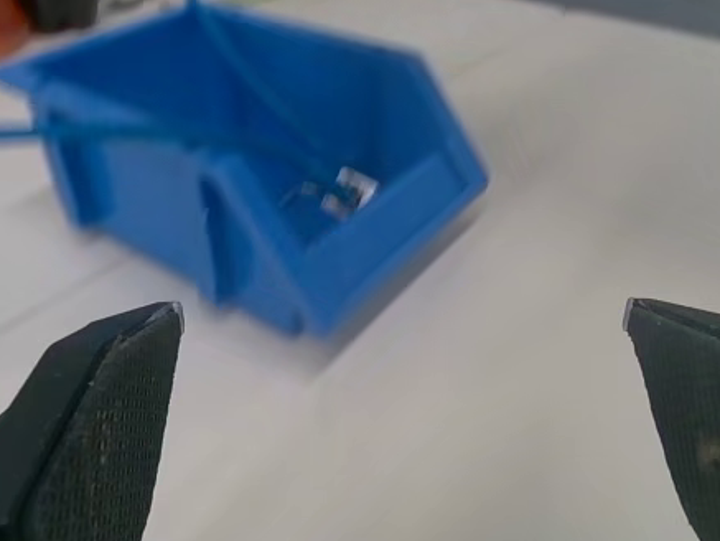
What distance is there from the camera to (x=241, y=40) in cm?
32.5

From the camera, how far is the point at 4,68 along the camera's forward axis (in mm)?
273

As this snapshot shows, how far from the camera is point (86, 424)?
0.07 m

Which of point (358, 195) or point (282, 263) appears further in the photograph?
point (358, 195)

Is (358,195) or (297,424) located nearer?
(297,424)

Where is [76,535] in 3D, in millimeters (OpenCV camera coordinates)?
(-29, 27, 65)

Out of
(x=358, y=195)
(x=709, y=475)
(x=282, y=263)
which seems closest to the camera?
(x=709, y=475)

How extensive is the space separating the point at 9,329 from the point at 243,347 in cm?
9.9

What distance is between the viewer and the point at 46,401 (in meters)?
0.07

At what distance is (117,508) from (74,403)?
0.64 inches

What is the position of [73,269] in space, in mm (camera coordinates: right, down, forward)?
(-129, 0, 290)

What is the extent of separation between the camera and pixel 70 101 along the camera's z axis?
0.24 metres

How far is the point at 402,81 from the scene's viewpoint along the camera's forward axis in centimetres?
28.1

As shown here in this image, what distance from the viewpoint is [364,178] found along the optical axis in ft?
1.04

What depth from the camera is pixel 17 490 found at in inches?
2.27

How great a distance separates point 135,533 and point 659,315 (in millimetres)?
77

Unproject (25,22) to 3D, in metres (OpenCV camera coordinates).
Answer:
(-0.290, -0.215, 0.552)

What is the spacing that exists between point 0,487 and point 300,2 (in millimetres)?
641

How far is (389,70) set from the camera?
0.28 m

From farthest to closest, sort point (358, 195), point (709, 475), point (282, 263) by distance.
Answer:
point (358, 195) → point (282, 263) → point (709, 475)

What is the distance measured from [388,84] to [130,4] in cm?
45.8

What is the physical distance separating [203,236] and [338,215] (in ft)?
0.30
